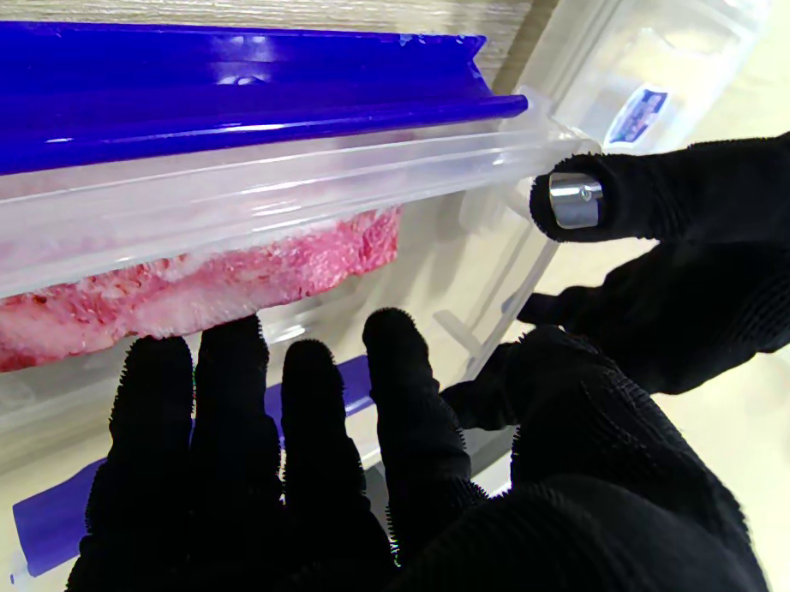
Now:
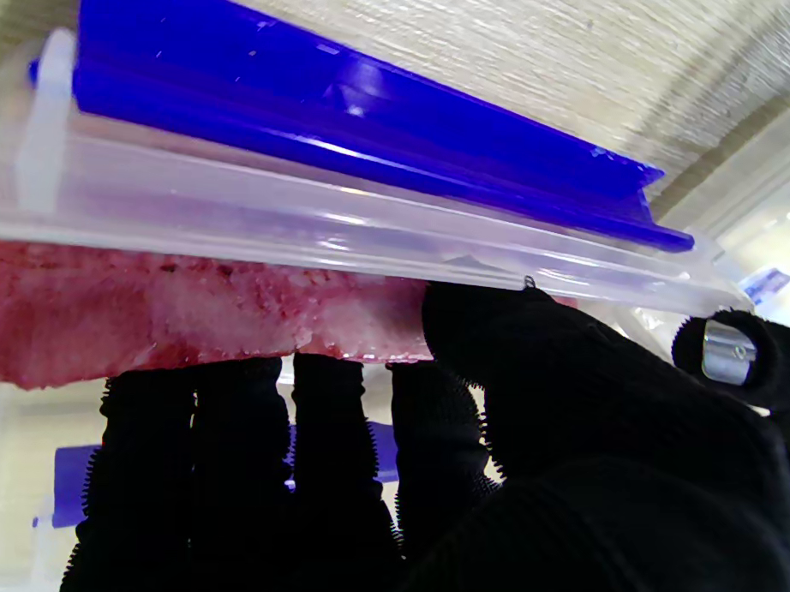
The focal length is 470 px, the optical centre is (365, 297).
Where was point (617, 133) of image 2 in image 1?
[434, 8]
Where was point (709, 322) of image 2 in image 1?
[551, 176]
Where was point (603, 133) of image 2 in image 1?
[419, 12]
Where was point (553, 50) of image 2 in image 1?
out of view
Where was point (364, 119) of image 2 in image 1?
[132, 90]
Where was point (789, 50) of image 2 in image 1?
out of view
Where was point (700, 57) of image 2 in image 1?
out of view
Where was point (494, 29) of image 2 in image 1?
out of view
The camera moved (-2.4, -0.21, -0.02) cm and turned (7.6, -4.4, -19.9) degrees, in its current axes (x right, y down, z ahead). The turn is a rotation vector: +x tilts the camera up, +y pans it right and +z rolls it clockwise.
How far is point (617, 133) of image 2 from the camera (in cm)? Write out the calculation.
In image 1: (434, 8)
Lens distortion: small
Without the rotation = (434, 8) rotated by (-7.6, 4.4, 19.9) degrees = (545, 126)
Disparity in x = 545 - 617 = -72 px
Pixels from centre = 545 - 365 = 180 px
Depth = (focal length · move right - pixels from centre · move ahead) / disparity = (470 · (-2.4) - 180 · (-0.02)) / (-72) = (-1128 - (-3.6)) / (-72) = -1124.4 / (-72) = 15.6 cm
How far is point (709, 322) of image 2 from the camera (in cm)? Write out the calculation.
In image 1: (551, 176)
Lens distortion: small
Without the rotation = (551, 176) rotated by (-7.6, 4.4, 19.9) degrees = (611, 314)
Disparity in x = 611 - 709 = -98 px
Pixels from centre = 611 - 365 = 246 px
Depth = (focal length · move right - pixels from centre · move ahead) / disparity = (470 · (-2.4) - 246 · (-0.02)) / (-98) = (-1128 - (-4.92)) / (-98) = -1123.08 / (-98) = 11.5 cm
